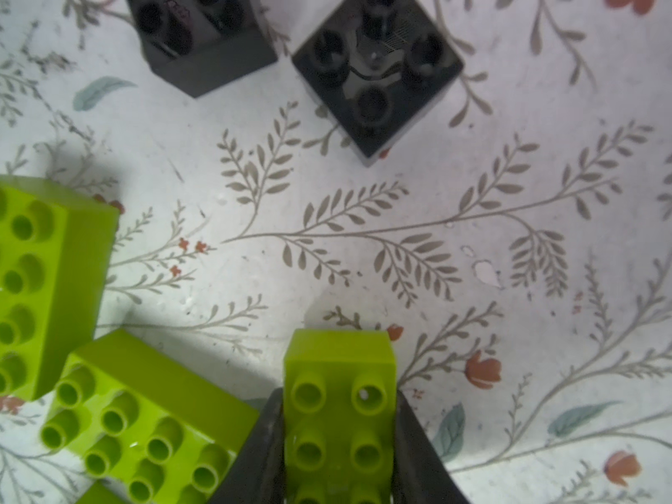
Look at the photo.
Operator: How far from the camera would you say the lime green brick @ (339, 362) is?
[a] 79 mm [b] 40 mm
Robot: a
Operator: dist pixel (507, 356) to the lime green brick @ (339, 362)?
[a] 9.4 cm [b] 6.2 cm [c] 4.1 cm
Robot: b
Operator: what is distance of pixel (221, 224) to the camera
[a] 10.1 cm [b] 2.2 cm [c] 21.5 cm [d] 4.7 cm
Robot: a
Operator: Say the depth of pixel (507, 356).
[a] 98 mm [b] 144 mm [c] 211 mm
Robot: a
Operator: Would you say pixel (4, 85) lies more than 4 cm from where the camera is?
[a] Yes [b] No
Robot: a
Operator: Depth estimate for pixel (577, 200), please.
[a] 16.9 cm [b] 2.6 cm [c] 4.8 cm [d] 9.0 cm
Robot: d
